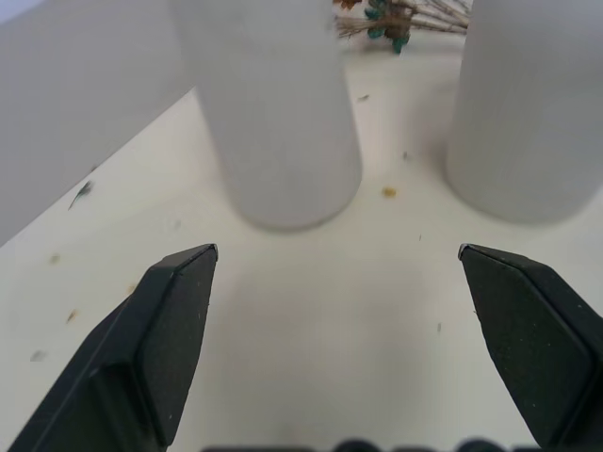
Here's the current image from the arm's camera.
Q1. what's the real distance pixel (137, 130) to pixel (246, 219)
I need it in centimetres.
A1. Around 15.6 cm.

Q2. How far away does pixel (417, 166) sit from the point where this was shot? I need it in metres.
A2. Around 0.230 m.

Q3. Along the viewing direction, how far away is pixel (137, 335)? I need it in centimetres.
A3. Around 6.1 cm.

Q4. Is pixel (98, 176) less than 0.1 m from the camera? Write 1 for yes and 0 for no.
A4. 0

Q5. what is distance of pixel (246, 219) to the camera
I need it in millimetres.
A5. Around 228 mm.

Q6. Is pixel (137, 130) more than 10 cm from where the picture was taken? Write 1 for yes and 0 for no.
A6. 1

